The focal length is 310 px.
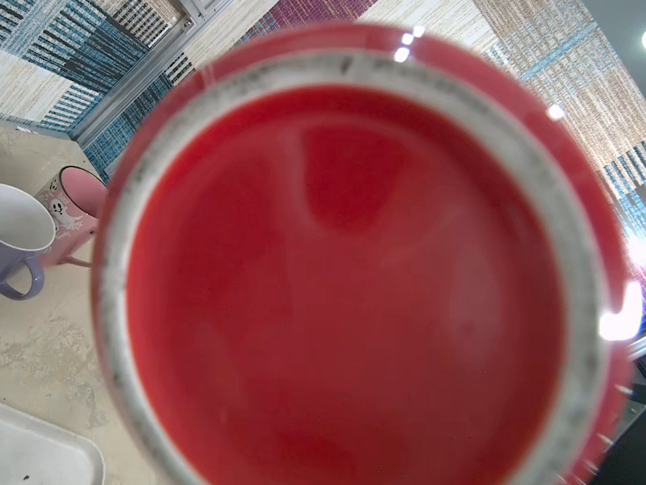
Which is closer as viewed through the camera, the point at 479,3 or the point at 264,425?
the point at 264,425

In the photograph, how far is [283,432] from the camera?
0.080 metres

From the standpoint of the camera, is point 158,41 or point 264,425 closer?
point 264,425

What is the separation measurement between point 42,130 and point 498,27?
91.3 cm

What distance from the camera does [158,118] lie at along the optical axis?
63mm

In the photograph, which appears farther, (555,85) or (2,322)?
(555,85)

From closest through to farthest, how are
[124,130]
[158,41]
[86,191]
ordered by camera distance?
[86,191], [158,41], [124,130]

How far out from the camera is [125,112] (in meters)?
0.654

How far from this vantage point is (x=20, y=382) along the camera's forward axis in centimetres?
29.9

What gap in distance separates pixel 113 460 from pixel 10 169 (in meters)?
0.435

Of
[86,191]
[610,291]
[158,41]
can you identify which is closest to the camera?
[610,291]

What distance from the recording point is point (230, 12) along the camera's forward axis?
24.69 inches

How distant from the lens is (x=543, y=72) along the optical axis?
638 millimetres

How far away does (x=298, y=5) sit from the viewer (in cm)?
62.6

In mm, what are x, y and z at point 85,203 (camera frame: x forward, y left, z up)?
(414, 354, 55)

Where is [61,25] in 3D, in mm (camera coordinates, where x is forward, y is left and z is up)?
(435, 424, 331)

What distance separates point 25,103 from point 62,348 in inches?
17.58

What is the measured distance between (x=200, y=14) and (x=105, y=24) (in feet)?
0.620

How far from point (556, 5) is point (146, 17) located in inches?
29.85

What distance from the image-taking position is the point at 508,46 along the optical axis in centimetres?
63.2

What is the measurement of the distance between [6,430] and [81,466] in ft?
0.283

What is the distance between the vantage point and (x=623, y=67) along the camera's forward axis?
2.086 ft

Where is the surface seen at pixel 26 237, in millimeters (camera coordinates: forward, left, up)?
(335, 369, 4)
